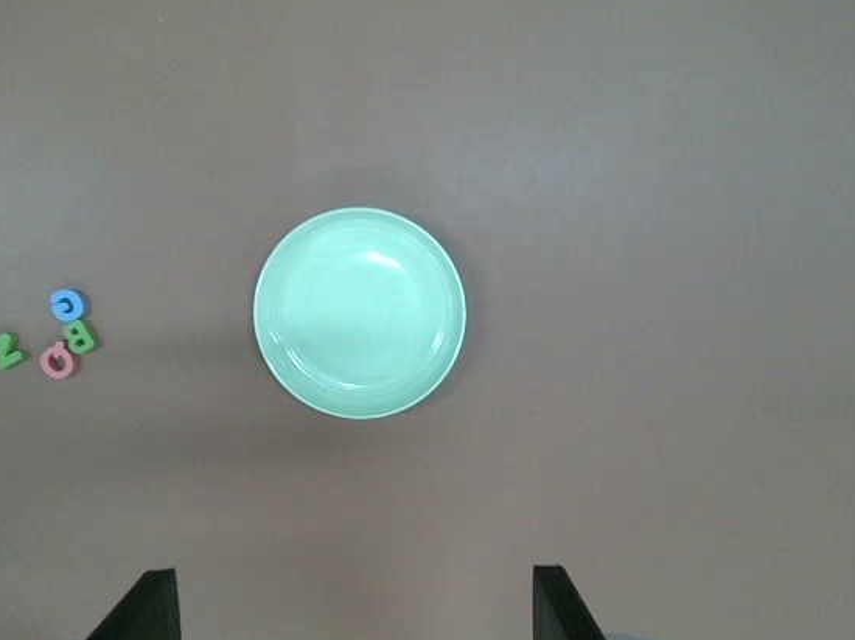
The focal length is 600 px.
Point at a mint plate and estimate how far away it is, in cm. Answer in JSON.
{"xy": [361, 313], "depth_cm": 58.2}
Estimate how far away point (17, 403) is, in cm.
61.3
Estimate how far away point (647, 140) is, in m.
0.55
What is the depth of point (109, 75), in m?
0.55
